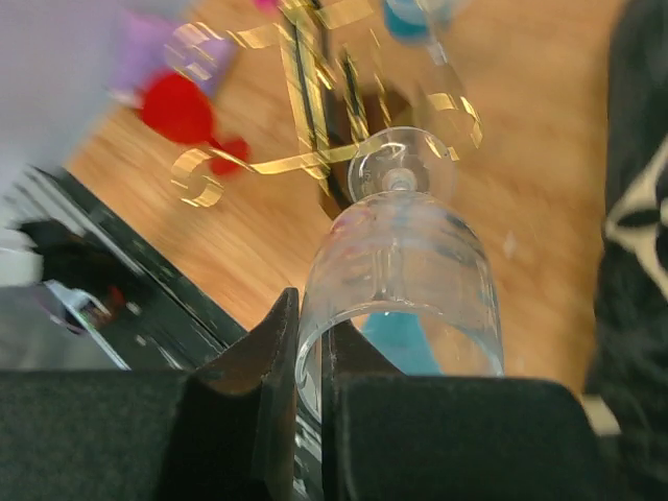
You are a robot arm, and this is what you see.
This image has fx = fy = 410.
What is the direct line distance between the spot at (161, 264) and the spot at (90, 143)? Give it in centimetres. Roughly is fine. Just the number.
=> 31
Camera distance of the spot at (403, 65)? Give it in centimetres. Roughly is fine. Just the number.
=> 61
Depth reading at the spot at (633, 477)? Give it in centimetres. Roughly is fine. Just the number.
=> 30
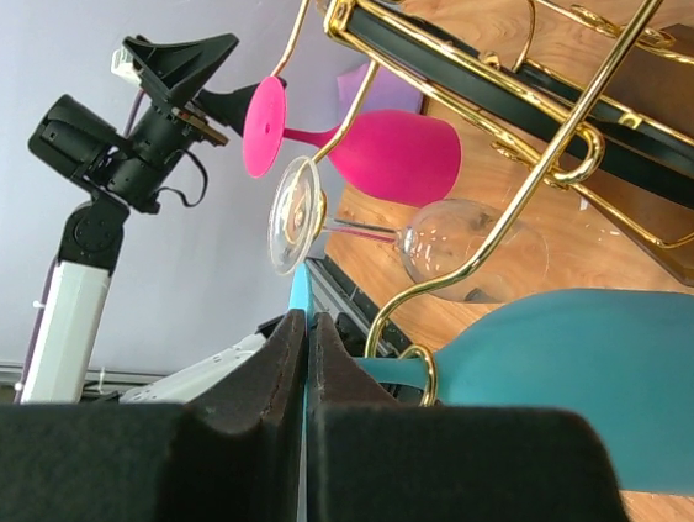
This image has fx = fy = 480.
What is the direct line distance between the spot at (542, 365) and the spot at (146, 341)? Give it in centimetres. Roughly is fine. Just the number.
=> 87
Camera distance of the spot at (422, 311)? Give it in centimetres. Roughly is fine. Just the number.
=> 60
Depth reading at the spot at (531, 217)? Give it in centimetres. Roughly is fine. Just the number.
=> 48
